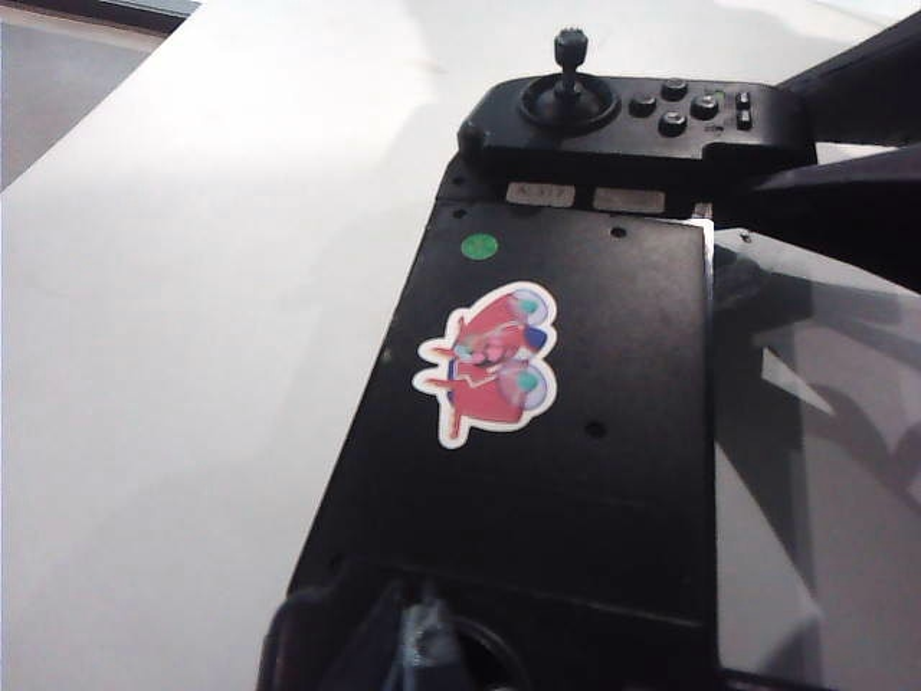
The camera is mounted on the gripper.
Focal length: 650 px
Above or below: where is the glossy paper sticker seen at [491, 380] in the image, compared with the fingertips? The glossy paper sticker seen at [491, 380] appears above the fingertips in the image.
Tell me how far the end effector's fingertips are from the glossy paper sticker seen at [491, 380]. Around 2.7in, I'd say.
